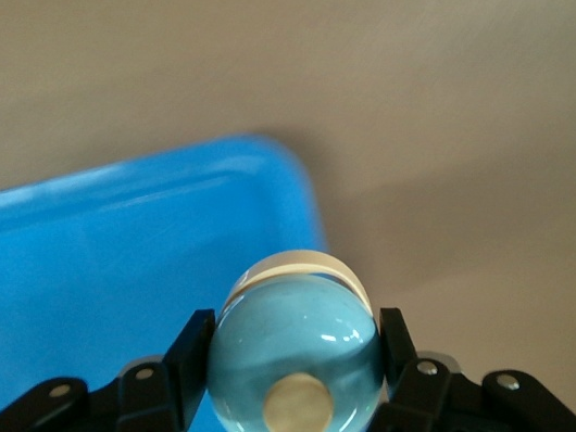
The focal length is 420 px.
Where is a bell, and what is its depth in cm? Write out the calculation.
Position in the image: (292, 344)
Opposite edges: (211, 340), (379, 340)
Apparent size = 379 - 211 = 168 px
True size: about 5.3 cm
Distance from the camera = focal length * true size / apparent size = 420 * 5.3 / 168 = 13.2 cm
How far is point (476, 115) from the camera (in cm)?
24.4
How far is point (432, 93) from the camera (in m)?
0.24
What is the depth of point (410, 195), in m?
0.25
